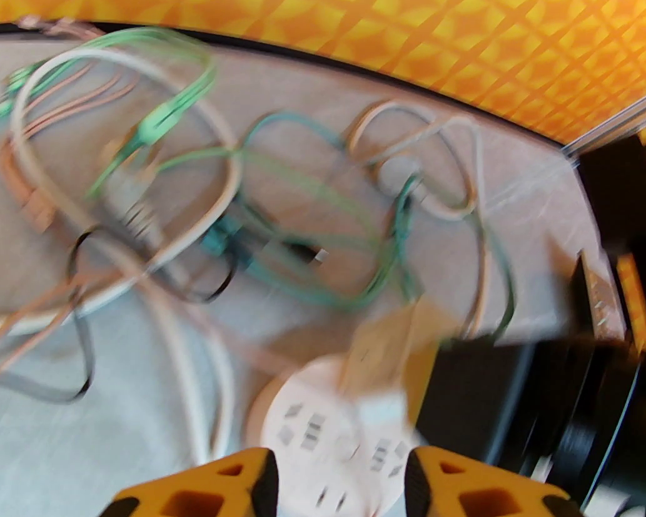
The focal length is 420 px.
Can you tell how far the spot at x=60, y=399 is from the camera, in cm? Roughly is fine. 17 centimetres.
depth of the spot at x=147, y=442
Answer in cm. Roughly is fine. 19 centimetres.
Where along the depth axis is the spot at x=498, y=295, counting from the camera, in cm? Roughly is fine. 37 centimetres.
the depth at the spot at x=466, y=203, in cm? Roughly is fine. 39 centimetres.
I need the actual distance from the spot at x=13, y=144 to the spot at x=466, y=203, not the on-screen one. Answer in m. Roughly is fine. 0.38 metres.
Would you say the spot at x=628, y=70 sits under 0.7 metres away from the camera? Yes.
